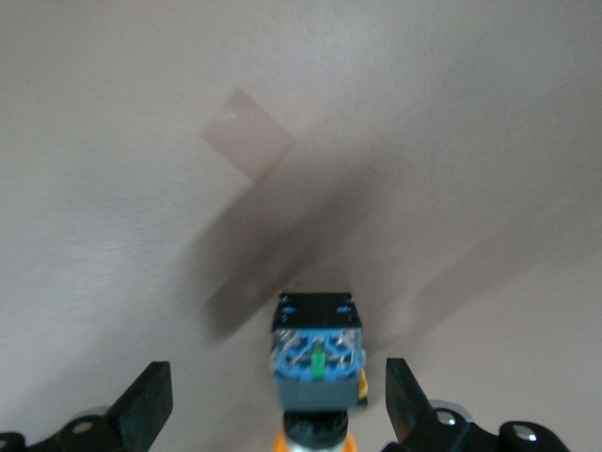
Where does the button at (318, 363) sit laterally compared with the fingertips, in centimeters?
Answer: 1.6cm to the right
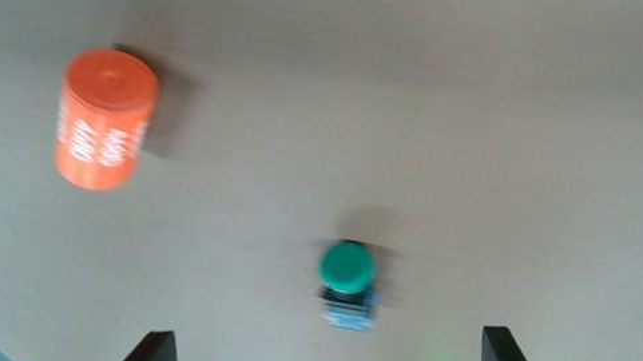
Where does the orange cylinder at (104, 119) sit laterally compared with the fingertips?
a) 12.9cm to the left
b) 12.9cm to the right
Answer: a)
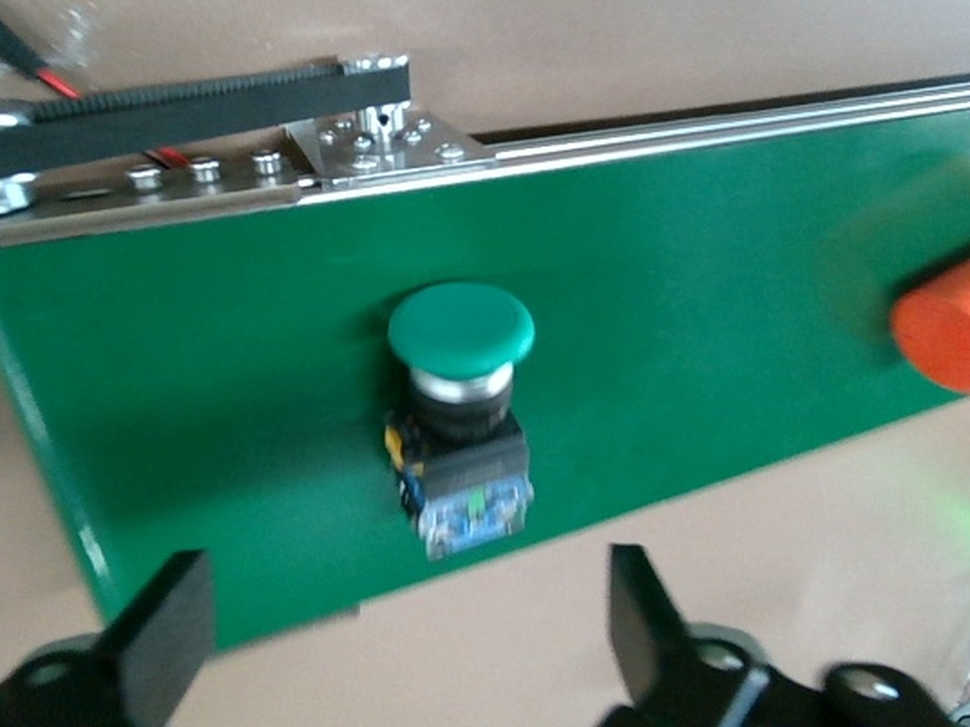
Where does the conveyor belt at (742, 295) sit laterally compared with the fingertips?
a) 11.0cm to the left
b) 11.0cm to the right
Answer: b)
